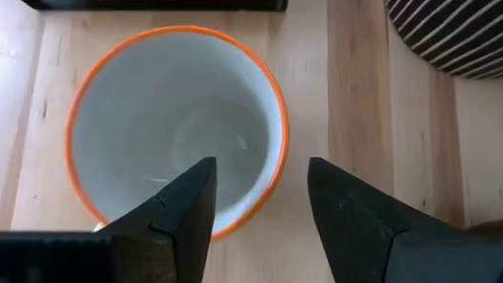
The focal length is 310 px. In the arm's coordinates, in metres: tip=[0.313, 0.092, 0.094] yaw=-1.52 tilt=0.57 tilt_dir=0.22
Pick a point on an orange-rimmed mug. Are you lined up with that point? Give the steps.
Orange-rimmed mug: at (158, 90)
Spot straight below the gripper: (271, 178)
Gap right in the image: about -0.051 m
Gap up in the image: about 0.040 m
Image right, in the arm's axes = (cos(yaw), sin(yaw)) = (cos(-1.52), sin(-1.52)) = (0.051, -0.999)
Image up, in the arm's axes = (-sin(yaw), cos(yaw)) = (0.999, 0.051)
Move = gap right * image right + gap up * image up = -0.051 * (0.051, -0.999) + 0.040 * (0.999, 0.051) = (0.037, 0.053) m
Target = tip + move = (0.313, 0.092) + (0.037, 0.053) = (0.350, 0.145) m
Length of the move = sqrt(0.037^2 + 0.053^2) = 0.065 m
Lined up (within 0.02 m)? 0.065 >= 0.02, so no
